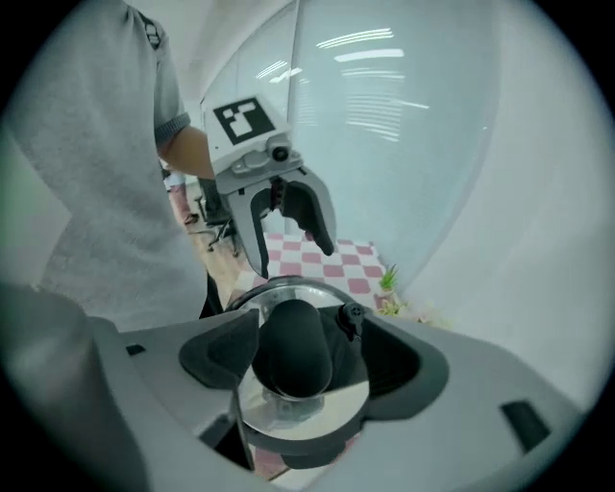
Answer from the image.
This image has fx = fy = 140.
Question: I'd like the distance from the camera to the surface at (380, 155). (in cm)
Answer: About 55.5 centimeters.

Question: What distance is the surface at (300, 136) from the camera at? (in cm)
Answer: About 82.6 centimeters.

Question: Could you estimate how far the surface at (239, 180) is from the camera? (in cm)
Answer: About 14.1 centimeters.

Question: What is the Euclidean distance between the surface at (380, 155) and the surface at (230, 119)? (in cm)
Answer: About 64.5 centimeters.

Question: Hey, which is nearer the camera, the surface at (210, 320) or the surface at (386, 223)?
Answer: The surface at (210, 320).

